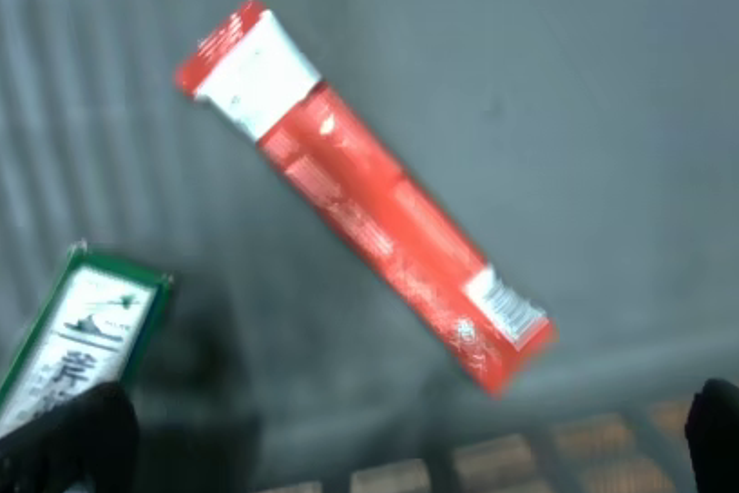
Operator: Turning the image 90 degrees counterclockwise, in which half would the red packet near (247, 71) land, top or bottom?
Robot: bottom
Operator: Suppose a detector swapped the horizontal pixel positions of the red packet near (247, 71) and the green packet near (82, 348), with x growing rightward. Would the x-value it gives the green packet near (82, 348) be too large or too small?
Robot: too large
Operator: If the image is covered over from the bottom upward, is the green packet near (82, 348) hidden before the red packet near (247, 71)?
Robot: yes
Operator: With pixel columns counted from the left edge, is the centre column minus the green packet near (82, 348)'s column positive or negative?
Robot: positive
